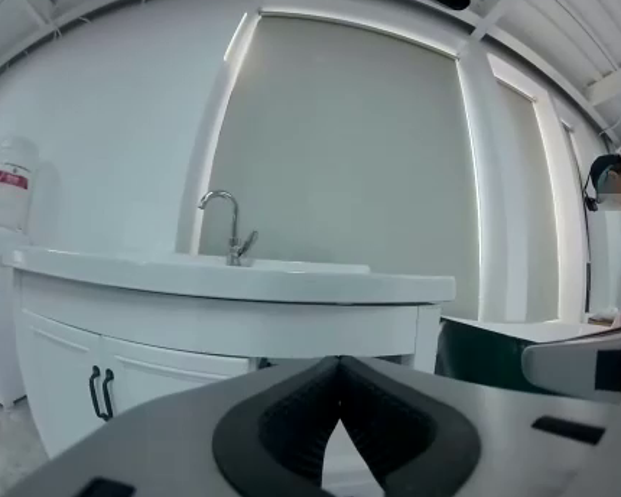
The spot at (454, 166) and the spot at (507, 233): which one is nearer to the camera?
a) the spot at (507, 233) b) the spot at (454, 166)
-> a
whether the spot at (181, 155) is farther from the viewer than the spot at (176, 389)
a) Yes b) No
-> a
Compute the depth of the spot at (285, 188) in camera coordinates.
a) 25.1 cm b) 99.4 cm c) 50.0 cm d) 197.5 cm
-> b
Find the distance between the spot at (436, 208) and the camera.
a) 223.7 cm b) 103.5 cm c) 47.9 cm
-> b
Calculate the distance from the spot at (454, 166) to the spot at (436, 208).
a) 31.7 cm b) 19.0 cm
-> a
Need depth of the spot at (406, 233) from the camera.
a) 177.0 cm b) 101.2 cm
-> b
